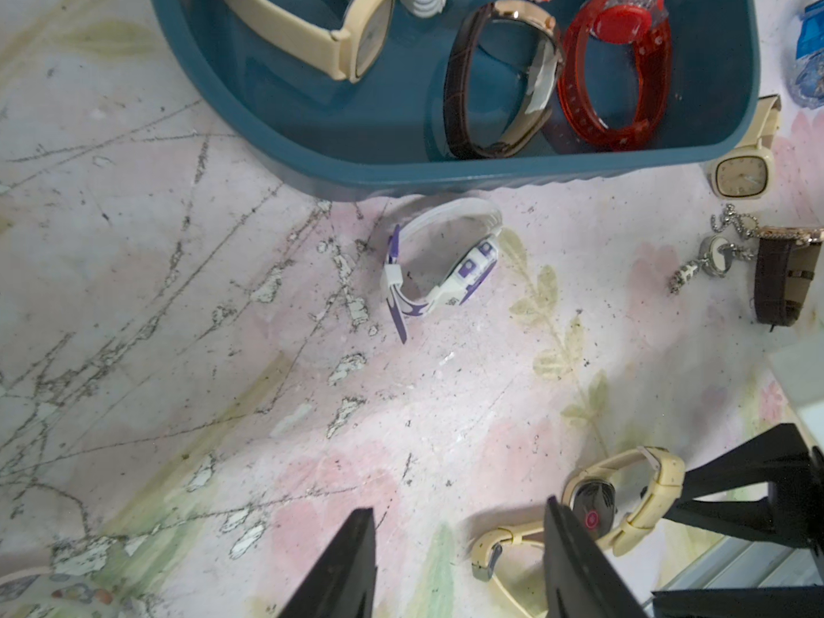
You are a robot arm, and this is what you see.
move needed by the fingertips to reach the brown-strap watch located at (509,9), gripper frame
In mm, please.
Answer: The fingertips need to go 21 millimeters to the right, 121 millimeters up and 136 millimeters forward.
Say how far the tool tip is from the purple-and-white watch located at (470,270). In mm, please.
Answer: Distance is 94 millimeters.
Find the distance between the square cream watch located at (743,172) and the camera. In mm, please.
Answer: About 255 millimeters.
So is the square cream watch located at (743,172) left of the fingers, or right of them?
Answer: Right.
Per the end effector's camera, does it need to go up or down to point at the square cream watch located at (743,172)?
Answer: I'd say up.
